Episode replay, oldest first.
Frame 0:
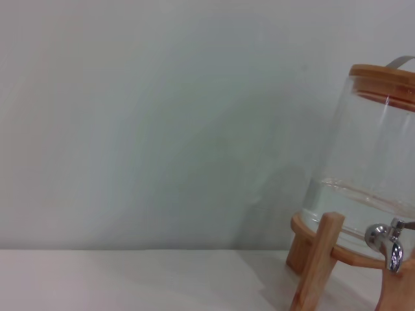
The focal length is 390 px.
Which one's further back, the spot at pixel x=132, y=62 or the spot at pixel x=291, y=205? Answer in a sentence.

Seen from the camera, of the spot at pixel x=132, y=62 and the spot at pixel x=291, y=205 the further one is the spot at pixel x=291, y=205.

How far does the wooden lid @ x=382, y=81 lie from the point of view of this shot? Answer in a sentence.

From the lens, the wooden lid @ x=382, y=81 is about 461mm away.

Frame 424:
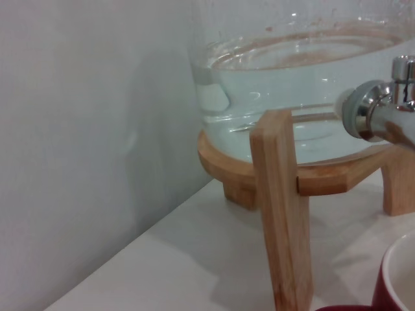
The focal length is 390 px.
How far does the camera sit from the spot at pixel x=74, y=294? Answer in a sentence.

The spot at pixel x=74, y=294 sits 318mm from the camera.

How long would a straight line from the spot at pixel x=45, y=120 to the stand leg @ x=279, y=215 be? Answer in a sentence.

The direct distance between the spot at pixel x=45, y=120 and the stand leg @ x=279, y=215 works out to 186mm.

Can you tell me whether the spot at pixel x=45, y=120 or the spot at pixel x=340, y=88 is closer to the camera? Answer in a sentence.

Between the spot at pixel x=45, y=120 and the spot at pixel x=340, y=88, the one closer to the camera is the spot at pixel x=340, y=88.

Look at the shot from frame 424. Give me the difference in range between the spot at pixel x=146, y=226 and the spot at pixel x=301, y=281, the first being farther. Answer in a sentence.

Relative to the spot at pixel x=301, y=281, the spot at pixel x=146, y=226 is further back by 152mm.

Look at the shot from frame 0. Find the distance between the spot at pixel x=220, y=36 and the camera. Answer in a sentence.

Along the camera's viewing axis, the spot at pixel x=220, y=36 is 504mm out.

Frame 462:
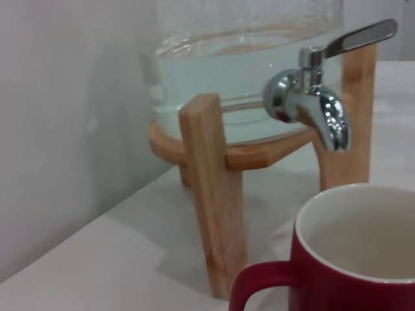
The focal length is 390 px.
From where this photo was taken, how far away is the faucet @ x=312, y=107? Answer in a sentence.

Looking through the camera, the faucet @ x=312, y=107 is about 215mm away.

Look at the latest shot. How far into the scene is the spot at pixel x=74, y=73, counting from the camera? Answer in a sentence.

Seen from the camera, the spot at pixel x=74, y=73 lies at a depth of 359mm.

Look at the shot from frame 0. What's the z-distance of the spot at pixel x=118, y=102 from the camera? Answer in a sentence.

From the look of it, the spot at pixel x=118, y=102 is 471mm from the camera.

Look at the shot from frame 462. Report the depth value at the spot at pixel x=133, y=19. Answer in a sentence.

The depth at the spot at pixel x=133, y=19 is 399mm.

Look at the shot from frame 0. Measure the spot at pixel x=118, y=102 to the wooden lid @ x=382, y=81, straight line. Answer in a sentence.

The distance separating the spot at pixel x=118, y=102 and the wooden lid @ x=382, y=81 is roughly 308mm.

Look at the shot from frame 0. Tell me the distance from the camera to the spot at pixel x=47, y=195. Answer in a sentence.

The camera sees the spot at pixel x=47, y=195 at a depth of 470mm.

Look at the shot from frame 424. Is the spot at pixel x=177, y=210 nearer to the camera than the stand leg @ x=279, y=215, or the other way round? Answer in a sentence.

Of the stand leg @ x=279, y=215 and the spot at pixel x=177, y=210, the camera is closer to the stand leg @ x=279, y=215.

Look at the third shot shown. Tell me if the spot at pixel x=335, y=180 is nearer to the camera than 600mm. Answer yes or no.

Yes

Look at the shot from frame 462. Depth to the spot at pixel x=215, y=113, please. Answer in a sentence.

The spot at pixel x=215, y=113 sits 233mm from the camera.

